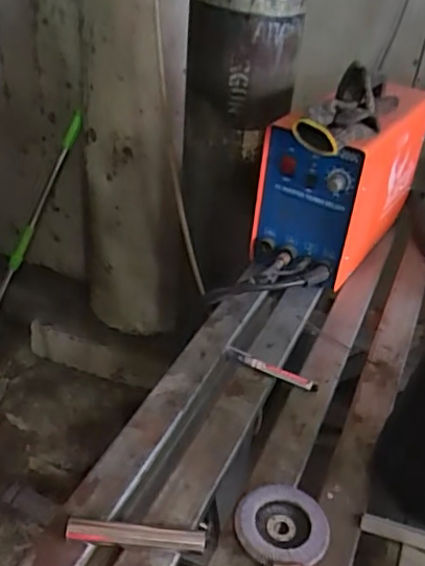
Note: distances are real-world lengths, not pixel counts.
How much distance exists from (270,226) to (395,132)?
0.730ft

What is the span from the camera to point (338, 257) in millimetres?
872

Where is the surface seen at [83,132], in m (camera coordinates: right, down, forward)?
(-0.316, -0.368, 1.515)

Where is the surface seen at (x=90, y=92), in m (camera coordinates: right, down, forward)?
(-0.291, -0.454, 1.483)

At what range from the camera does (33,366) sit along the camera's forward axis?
181.3 centimetres

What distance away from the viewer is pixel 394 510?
1.975ft

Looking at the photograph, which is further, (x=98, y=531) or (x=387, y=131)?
(x=387, y=131)

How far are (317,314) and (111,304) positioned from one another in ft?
3.17

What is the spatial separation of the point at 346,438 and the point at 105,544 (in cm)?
28.9

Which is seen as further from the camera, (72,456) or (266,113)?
(72,456)

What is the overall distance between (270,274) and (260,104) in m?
0.34

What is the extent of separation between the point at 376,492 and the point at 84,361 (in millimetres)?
1273

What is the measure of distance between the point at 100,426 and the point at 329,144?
1135 millimetres

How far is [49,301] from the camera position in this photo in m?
1.87

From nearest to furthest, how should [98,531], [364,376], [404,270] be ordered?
1. [98,531]
2. [364,376]
3. [404,270]

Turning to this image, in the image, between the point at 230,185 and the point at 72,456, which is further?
the point at 72,456

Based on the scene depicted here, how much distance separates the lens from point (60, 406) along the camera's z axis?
172.3 cm

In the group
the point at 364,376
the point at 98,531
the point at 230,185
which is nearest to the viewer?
the point at 98,531

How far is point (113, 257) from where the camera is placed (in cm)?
163.2

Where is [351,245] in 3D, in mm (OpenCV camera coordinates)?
(204, -54, 880)

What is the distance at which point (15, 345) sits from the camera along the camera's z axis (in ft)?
6.04

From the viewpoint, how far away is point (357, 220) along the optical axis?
858 millimetres

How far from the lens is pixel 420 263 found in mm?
1003
